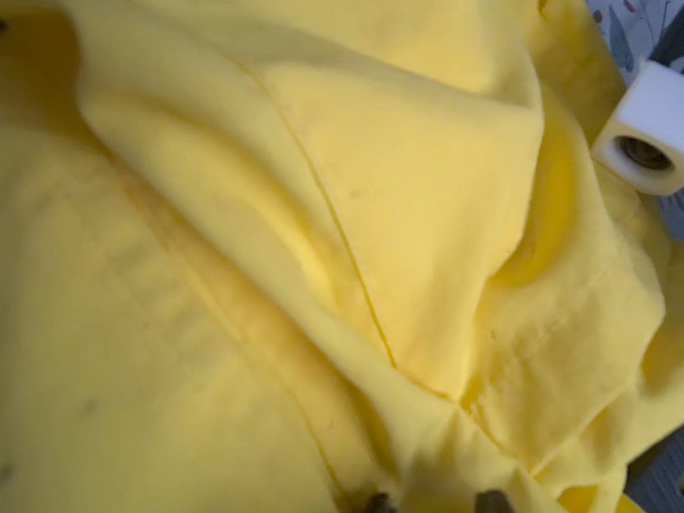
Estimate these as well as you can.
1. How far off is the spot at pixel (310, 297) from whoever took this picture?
0.085 meters
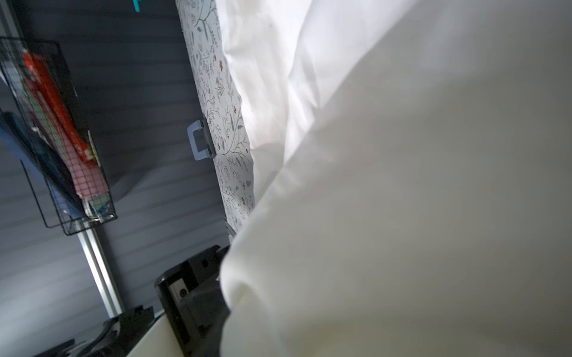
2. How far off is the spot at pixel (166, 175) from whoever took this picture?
0.634 meters
